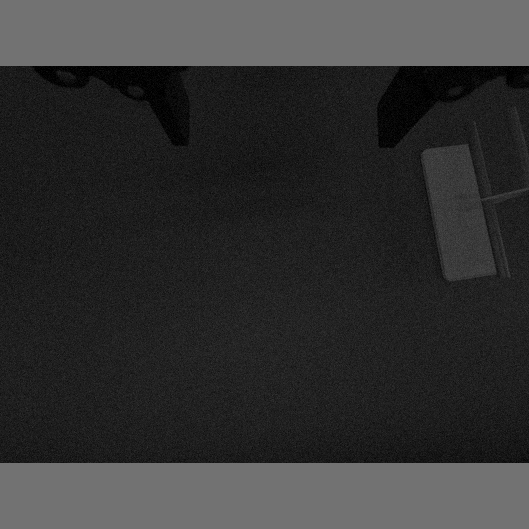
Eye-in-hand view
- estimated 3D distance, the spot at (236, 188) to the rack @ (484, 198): 38.3 centimeters
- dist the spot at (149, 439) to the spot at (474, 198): 69.2 centimeters
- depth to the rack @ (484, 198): 46.6 centimeters
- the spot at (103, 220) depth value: 53.6 centimeters
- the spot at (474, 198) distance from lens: 57.0 centimeters
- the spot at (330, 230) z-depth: 55.7 centimeters
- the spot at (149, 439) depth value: 51.0 centimeters
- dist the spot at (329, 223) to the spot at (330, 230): 1.5 centimeters
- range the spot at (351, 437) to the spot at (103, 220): 54.9 centimeters
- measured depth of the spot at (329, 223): 55.8 centimeters
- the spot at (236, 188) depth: 55.3 centimeters
